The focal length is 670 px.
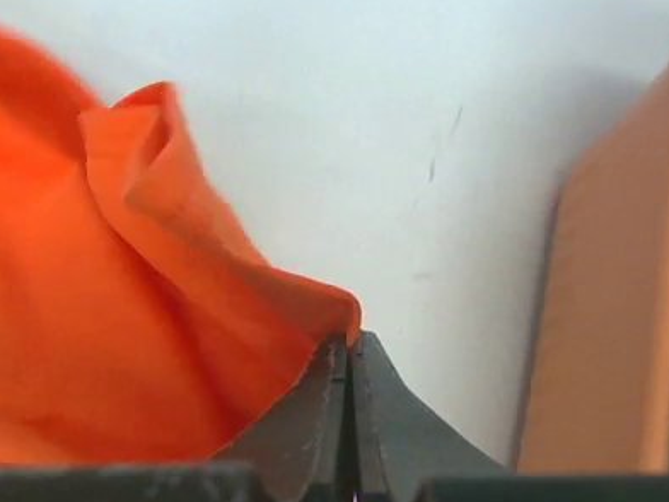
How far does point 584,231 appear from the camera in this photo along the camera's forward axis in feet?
1.143

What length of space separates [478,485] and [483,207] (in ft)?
1.290

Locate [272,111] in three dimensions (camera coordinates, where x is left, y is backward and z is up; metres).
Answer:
(0.038, -0.410, 0.085)

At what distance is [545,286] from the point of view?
40.7 cm

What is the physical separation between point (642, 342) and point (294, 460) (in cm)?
20.8

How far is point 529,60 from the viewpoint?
449 millimetres

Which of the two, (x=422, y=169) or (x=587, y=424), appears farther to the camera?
(x=422, y=169)

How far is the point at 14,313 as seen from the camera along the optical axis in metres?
0.278

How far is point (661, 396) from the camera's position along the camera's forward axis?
0.226 m

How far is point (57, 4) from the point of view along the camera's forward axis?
0.409 meters

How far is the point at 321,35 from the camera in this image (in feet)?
1.410

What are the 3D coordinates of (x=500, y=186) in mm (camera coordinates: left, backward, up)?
(-106, -420, 40)

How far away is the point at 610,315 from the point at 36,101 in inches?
10.77

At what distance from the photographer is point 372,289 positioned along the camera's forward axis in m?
0.389

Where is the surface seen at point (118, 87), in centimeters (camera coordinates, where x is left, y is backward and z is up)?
(12.7, -39.9, 9.6)

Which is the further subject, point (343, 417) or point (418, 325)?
point (418, 325)

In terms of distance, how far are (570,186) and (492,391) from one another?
0.425ft

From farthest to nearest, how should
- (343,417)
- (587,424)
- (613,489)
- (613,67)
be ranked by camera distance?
(613,67), (587,424), (343,417), (613,489)

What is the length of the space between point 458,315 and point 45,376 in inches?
8.88

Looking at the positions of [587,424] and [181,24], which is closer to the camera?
[587,424]

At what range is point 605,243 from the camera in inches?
12.47

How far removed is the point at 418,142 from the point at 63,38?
0.731 ft

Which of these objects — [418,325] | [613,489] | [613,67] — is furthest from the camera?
[613,67]
